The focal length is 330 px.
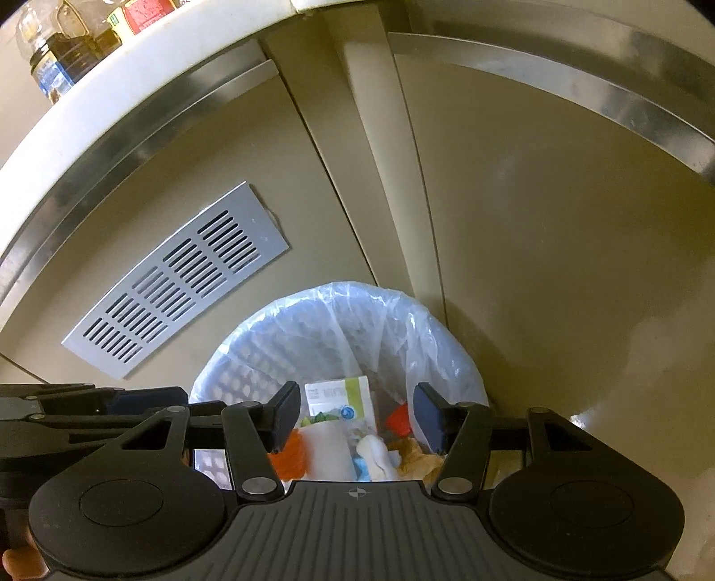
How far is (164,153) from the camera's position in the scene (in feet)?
0.594

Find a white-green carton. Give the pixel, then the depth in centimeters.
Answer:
(339, 397), 35.1 centimeters

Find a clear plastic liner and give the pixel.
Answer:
[312, 322]

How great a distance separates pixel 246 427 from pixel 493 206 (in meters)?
0.159

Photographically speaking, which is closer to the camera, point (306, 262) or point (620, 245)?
point (620, 245)

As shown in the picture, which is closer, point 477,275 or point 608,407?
point 608,407

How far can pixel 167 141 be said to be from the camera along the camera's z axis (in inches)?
6.92

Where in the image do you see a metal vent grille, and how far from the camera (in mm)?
(178, 281), 255 mm

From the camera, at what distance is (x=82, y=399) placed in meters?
0.142

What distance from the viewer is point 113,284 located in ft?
0.721

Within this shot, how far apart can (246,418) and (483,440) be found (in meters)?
0.063

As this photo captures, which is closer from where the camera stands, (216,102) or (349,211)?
(216,102)

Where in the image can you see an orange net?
(291, 455)

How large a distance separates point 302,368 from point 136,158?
0.814ft

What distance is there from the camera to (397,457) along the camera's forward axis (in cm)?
30.1

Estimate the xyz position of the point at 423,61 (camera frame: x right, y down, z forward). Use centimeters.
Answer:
(3.4, -12.1, 12.8)

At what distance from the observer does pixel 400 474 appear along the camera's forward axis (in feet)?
0.962

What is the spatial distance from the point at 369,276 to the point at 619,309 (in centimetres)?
28.1

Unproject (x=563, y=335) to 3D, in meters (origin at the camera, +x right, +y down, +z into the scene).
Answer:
(0.121, 0.015, 0.166)

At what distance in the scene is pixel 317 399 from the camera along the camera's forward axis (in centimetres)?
35.3

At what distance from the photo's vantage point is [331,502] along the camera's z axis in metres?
0.053
